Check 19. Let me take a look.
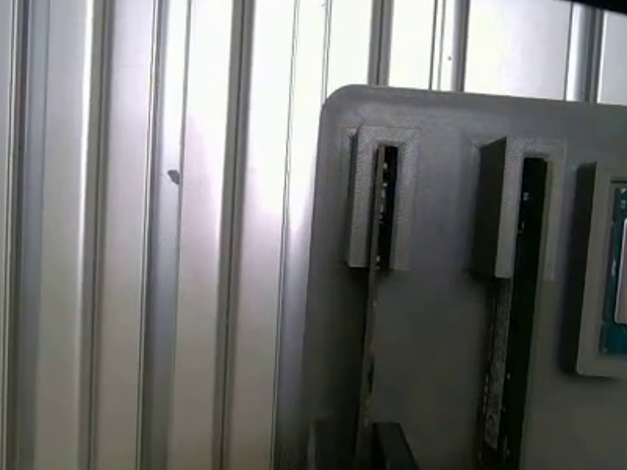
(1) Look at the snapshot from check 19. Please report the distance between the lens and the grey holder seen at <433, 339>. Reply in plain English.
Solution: The grey holder seen at <433, 339> is at a depth of 17.3 centimetres.
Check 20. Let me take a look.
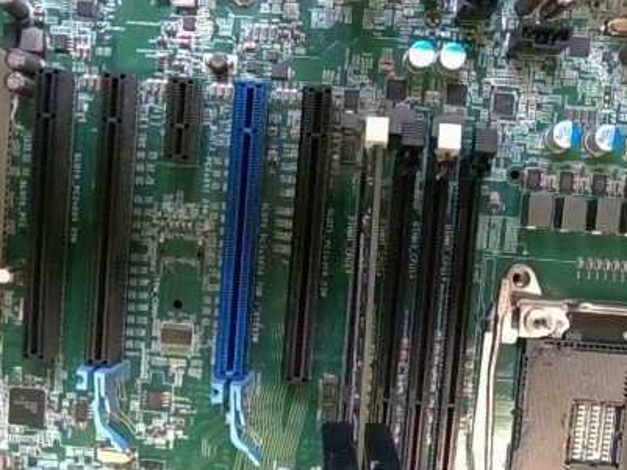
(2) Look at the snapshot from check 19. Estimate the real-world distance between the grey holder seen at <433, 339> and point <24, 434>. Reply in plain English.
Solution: A straight line from the grey holder seen at <433, 339> to point <24, 434> would be 12.4 centimetres long.
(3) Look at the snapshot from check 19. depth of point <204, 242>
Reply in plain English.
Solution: The camera is separated from point <204, 242> by 18.0 centimetres.
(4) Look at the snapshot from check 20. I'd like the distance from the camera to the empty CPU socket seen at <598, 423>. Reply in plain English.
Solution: The empty CPU socket seen at <598, 423> appears at a camera distance of 19.2 centimetres.
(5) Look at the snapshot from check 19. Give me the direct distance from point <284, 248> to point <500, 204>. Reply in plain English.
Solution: Measured point to point, point <284, 248> and point <500, 204> are 6.3 centimetres apart.
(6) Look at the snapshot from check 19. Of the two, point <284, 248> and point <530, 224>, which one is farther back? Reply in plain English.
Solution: When point <284, 248> and point <530, 224> are compared by camera distance, the farther is point <284, 248>.
